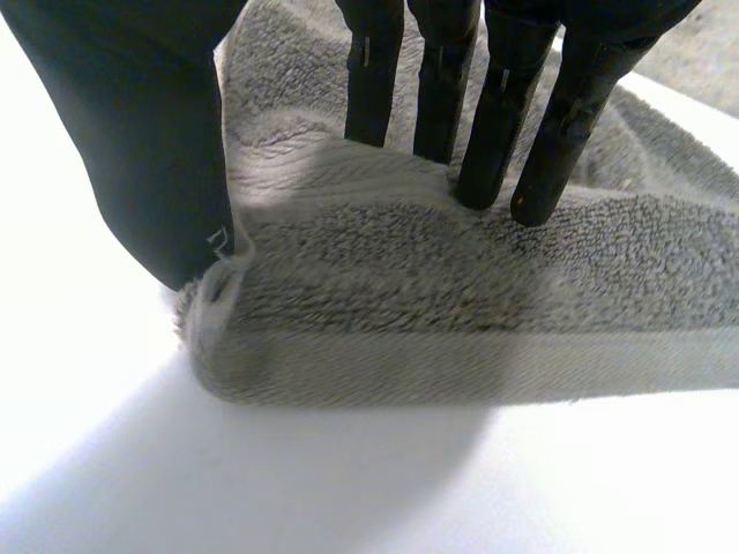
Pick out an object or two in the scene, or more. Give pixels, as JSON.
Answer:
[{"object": "towel", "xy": [462, 300]}]

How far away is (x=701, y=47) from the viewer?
54.7cm

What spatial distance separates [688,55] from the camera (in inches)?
21.89
